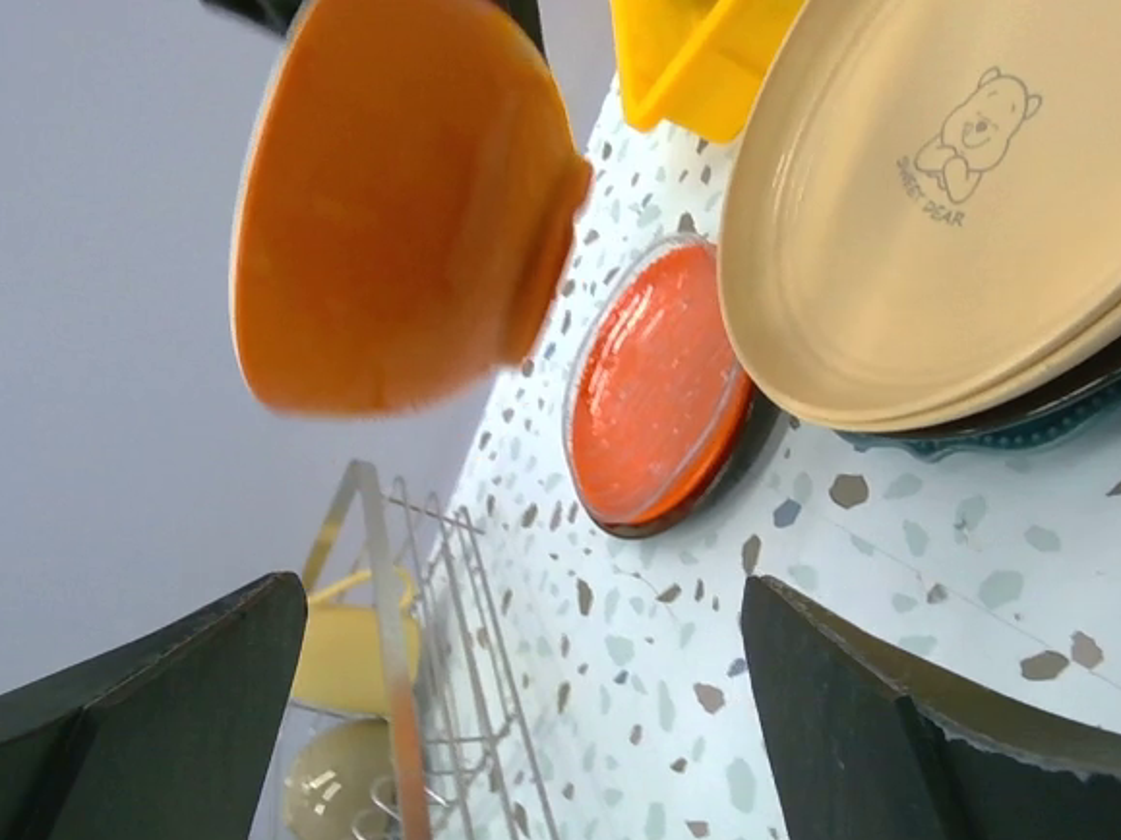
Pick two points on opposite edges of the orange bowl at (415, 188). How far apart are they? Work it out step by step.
Real size ~ 7.2 cm
Edge pixels: (237, 208), (577, 208)
Size in pixels = 577 - 237 = 340 px
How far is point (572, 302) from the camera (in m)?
0.559
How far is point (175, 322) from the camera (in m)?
0.568
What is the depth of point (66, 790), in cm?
7.7
